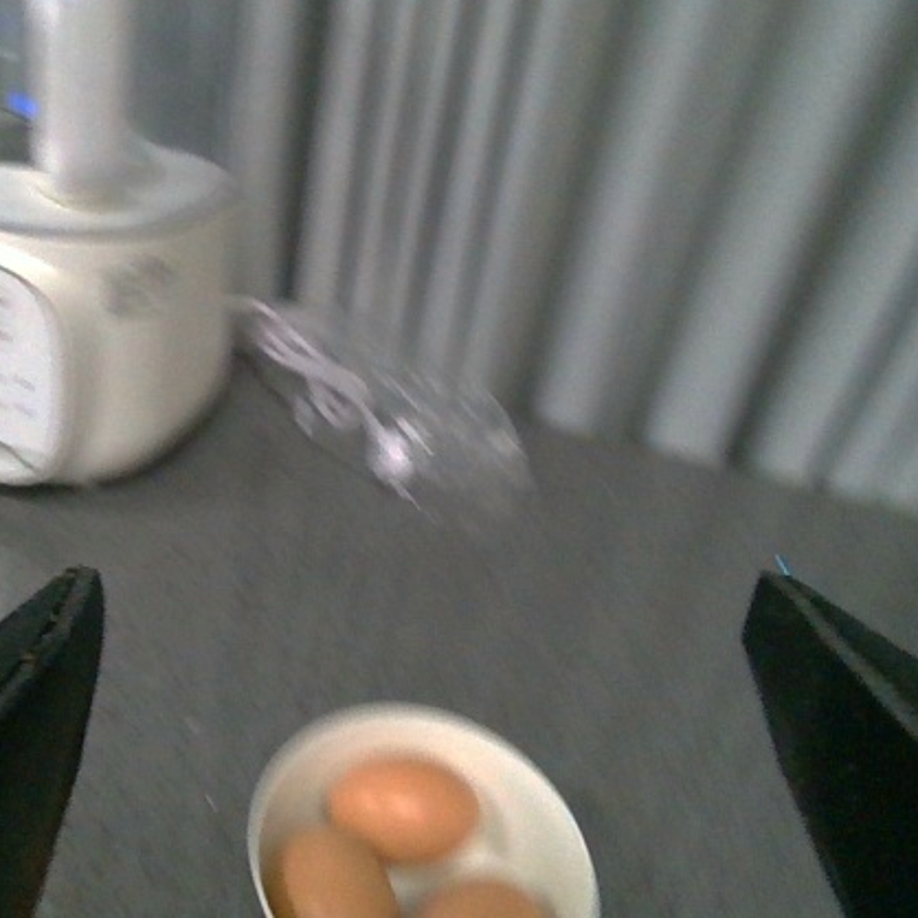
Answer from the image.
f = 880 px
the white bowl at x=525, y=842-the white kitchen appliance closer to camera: white bowl
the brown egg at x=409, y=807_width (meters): 0.046
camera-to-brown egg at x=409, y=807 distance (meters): 0.318
